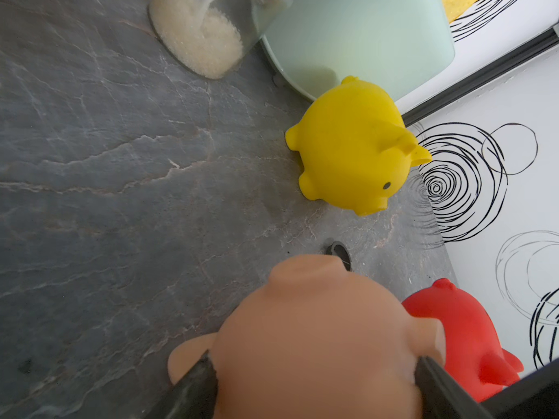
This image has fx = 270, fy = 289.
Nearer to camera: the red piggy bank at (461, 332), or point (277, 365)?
point (277, 365)
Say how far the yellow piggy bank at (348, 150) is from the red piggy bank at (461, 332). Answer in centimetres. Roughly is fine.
19
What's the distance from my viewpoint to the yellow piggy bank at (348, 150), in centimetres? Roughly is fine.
22
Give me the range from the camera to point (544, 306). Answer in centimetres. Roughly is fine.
55
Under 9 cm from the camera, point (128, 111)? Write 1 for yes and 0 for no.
0
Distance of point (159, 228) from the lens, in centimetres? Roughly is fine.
16
